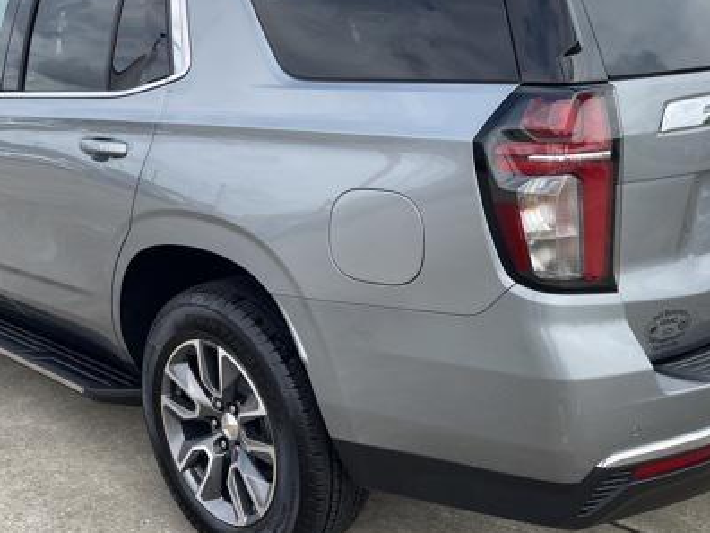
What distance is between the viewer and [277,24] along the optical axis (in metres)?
2.60

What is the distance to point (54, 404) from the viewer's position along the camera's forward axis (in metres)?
4.13

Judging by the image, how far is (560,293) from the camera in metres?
2.08

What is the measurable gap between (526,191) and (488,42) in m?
0.37

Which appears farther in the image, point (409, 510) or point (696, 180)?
point (409, 510)

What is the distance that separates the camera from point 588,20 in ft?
6.87

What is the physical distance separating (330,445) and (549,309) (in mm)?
798

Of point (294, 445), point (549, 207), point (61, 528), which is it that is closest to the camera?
point (549, 207)

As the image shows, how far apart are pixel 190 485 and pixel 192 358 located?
419 millimetres

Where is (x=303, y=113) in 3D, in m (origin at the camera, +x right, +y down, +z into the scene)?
(-0.13, -0.40, 2.43)

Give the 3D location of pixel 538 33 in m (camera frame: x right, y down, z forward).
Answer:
(0.41, -0.52, 2.08)

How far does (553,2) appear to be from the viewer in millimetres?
2063

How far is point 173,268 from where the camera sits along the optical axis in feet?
10.0

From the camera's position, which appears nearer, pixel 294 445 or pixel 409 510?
pixel 294 445

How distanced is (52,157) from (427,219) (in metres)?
1.65

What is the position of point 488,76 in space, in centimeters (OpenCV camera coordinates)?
(31, -44, 214)

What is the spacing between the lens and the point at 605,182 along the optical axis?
206 cm

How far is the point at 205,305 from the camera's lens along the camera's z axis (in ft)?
8.95

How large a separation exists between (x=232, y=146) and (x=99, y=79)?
2.69 feet

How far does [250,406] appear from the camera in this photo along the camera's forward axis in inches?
109

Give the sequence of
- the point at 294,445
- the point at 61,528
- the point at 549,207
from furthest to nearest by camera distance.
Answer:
the point at 61,528, the point at 294,445, the point at 549,207

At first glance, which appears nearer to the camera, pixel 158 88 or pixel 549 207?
pixel 549 207

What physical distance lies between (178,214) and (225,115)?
33cm
